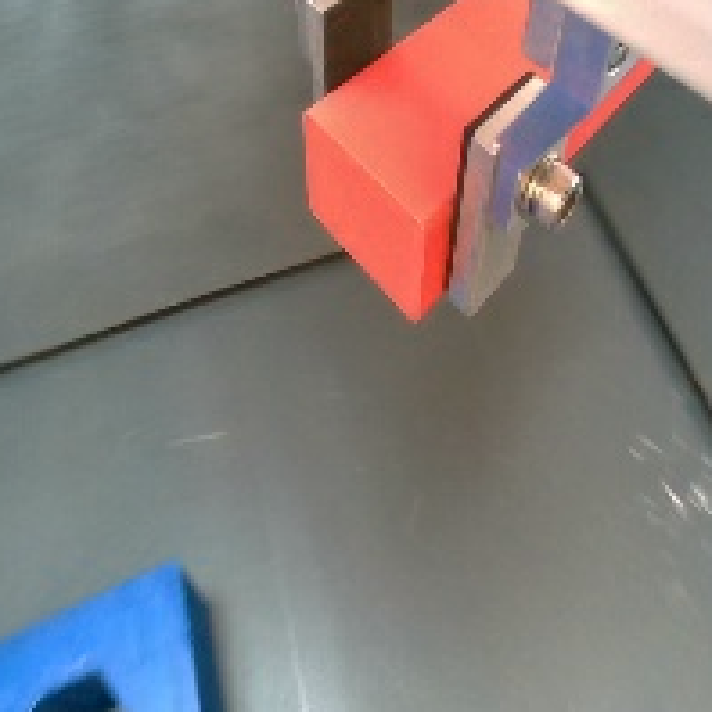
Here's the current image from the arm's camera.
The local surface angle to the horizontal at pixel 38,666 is 0 deg.
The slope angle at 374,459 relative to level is 0 deg.
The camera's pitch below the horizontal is 59 deg.
